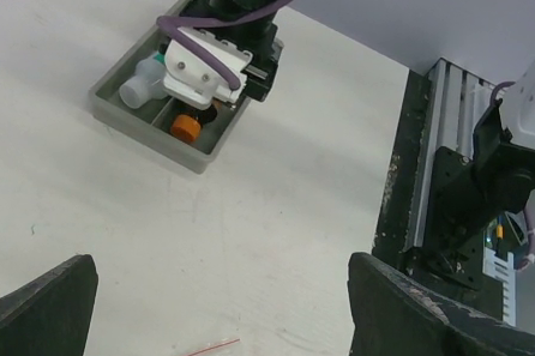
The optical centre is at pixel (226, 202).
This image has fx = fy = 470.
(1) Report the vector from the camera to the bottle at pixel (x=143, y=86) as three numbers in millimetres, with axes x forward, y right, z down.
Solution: 487, -87, -121
